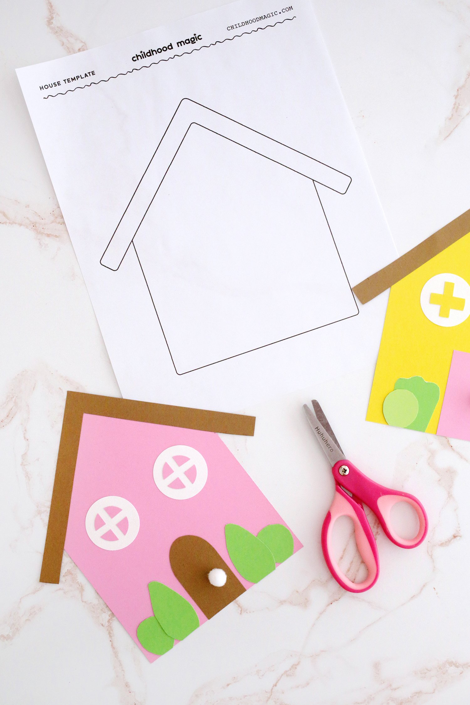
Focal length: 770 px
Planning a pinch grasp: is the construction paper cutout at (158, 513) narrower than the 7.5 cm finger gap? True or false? false
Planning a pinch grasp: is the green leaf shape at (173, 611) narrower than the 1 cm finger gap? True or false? false
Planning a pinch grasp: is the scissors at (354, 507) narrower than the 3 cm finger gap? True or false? false
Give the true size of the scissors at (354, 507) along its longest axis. 13.0 cm
